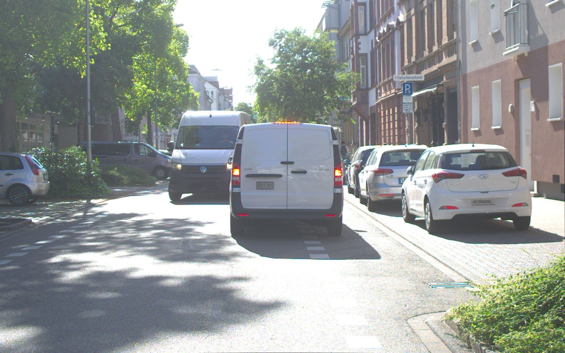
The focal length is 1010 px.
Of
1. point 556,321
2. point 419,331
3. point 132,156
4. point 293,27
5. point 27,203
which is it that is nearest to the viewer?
point 556,321

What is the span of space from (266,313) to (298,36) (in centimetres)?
4482

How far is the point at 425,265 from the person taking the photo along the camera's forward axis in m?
13.2

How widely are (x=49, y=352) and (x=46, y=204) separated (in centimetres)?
2042

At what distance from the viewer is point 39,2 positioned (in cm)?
2683

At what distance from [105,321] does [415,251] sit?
275 inches

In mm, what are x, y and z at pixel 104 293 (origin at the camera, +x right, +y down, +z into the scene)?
(-1851, 1254, 10561)

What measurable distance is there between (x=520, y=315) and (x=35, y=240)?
11.8 m

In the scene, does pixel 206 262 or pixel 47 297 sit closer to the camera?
pixel 47 297

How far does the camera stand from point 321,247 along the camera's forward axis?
1532 cm

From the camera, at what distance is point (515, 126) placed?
28.7m

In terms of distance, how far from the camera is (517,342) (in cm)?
694

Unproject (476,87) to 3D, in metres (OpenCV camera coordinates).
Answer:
(6.55, -2.83, 33.78)

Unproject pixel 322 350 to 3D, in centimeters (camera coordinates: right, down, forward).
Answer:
(32, 136, 775)

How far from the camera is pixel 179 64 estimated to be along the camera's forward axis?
59815 millimetres

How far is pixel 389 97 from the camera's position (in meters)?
57.5

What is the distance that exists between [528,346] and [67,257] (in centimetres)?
894

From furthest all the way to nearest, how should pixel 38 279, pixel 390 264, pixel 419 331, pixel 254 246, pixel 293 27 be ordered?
pixel 293 27 > pixel 254 246 > pixel 390 264 > pixel 38 279 > pixel 419 331

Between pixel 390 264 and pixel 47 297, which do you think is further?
pixel 390 264

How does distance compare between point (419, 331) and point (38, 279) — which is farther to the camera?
point (38, 279)

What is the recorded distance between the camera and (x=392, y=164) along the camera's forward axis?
2243 centimetres

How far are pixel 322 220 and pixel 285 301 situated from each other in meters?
5.94

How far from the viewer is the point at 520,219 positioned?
16.9m
